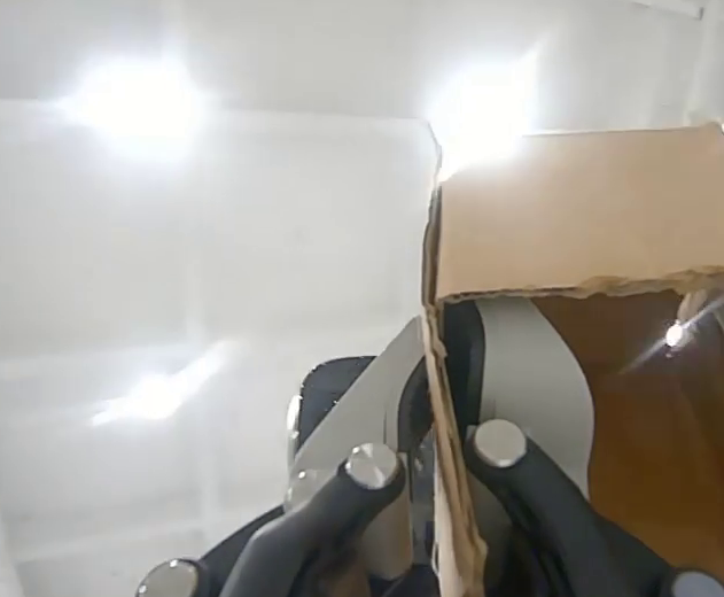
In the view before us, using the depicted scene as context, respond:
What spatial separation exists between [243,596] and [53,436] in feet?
15.826

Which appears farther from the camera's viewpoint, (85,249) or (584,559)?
(85,249)

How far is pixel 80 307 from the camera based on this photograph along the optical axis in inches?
161.77

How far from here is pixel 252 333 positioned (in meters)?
4.231

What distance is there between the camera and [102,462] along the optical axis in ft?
14.121

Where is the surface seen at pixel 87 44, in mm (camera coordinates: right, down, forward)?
(-1799, -1698, 3853)

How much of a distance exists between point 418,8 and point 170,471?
3860 millimetres

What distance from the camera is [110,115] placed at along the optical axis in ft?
12.575

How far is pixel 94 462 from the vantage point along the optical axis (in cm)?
429.7

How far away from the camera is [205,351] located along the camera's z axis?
422.3 centimetres

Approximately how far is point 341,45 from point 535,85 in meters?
1.429

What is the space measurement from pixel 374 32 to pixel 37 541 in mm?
4563

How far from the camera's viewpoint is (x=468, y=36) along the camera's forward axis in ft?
12.727

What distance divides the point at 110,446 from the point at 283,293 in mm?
1761

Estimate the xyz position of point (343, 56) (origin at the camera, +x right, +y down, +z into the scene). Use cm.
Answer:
(-7.9, -166.6, 387.8)

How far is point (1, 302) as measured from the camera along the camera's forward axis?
13.438 feet

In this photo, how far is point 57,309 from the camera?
4.111m

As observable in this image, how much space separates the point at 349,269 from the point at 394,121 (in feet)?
3.656

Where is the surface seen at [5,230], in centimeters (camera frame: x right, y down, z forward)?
(-242.7, -47.0, 400.0)
